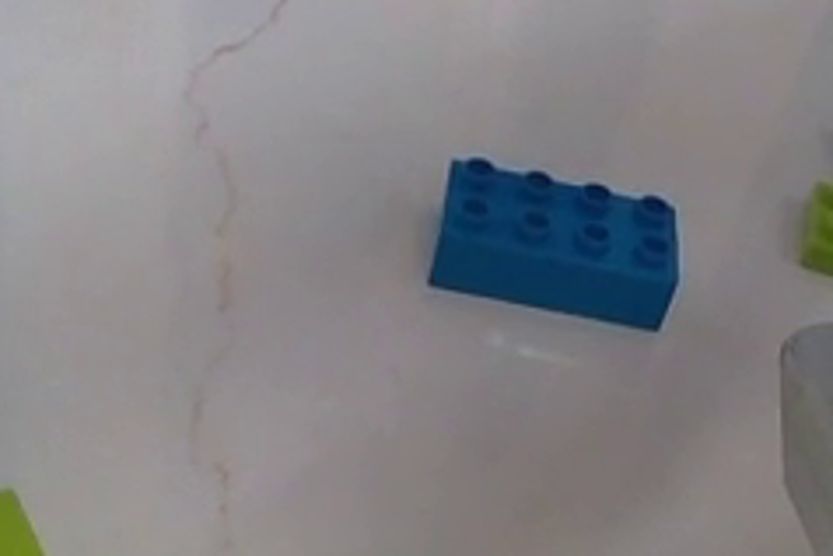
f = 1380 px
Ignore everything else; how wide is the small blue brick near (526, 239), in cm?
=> 3.5cm
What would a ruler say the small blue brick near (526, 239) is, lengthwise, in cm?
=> 6.2cm
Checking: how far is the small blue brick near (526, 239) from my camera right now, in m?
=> 0.355m
